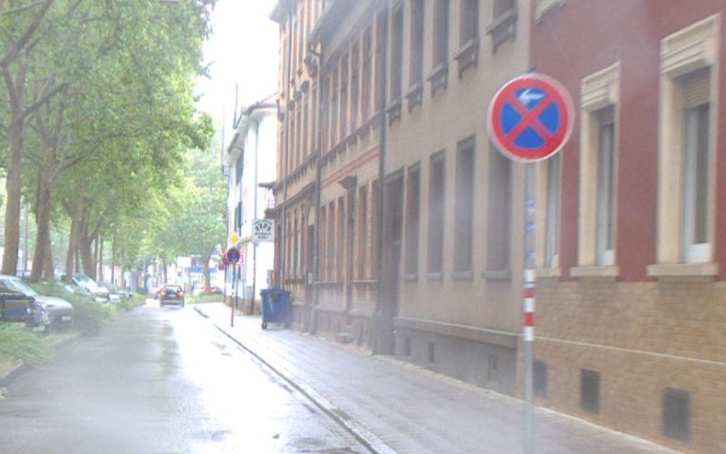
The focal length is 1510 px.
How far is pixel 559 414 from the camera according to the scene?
53.5 ft

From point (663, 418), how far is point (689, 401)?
63cm

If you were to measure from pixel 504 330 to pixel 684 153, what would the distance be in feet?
21.1

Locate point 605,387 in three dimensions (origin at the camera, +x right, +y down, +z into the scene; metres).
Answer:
(2.42, 1.54, 15.45)

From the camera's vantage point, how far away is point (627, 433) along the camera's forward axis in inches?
556

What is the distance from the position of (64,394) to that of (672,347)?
844 cm

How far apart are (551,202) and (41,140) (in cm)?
4071

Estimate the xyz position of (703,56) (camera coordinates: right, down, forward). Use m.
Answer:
(2.83, -1.36, 13.07)

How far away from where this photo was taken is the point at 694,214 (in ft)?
45.3

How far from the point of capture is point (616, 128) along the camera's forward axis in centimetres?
1646

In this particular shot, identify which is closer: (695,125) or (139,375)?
(695,125)

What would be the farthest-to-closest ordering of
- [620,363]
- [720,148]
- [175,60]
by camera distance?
1. [175,60]
2. [620,363]
3. [720,148]

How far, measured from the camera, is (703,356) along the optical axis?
1284 cm

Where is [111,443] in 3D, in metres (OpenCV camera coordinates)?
(-2.26, 1.86, 13.38)

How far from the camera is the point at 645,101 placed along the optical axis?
14771 mm

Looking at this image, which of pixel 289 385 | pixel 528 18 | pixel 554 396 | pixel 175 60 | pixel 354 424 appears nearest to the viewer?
pixel 354 424

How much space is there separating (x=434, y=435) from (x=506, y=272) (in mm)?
5751

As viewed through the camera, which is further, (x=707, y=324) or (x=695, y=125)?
(x=695, y=125)

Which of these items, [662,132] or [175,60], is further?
[175,60]

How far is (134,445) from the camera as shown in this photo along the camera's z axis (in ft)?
43.9

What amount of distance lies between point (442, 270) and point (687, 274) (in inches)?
449

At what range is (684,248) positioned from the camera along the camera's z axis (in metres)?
13.8

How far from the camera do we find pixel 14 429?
14246 mm
